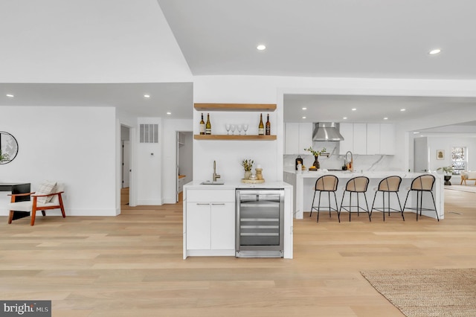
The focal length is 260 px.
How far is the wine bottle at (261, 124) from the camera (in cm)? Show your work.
Opposite edges: (261, 113), (261, 135)
Real size ≈ 30.9 cm
Apparent size = 135 − 113 = 22 px
Depth = focal length × real size / apparent size = 260 × 30.9 / 22 = 365.2 cm
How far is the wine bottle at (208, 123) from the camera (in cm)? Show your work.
Opposite edges: (208, 113), (208, 134)
Real size ≈ 29.5 cm
Apparent size = 134 − 113 = 21 px
Depth = focal length × real size / apparent size = 260 × 29.5 / 21 = 365.2 cm
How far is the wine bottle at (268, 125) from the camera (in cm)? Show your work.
Opposite edges: (267, 114), (267, 135)
Real size ≈ 29.7 cm
Apparent size = 135 − 114 = 21 px
Depth = focal length × real size / apparent size = 260 × 29.7 / 21 = 367.7 cm
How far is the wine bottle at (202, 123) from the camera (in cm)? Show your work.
Opposite edges: (202, 113), (202, 134)
Real size ≈ 29.8 cm
Apparent size = 134 − 113 = 21 px
Depth = focal length × real size / apparent size = 260 × 29.8 / 21 = 369.0 cm
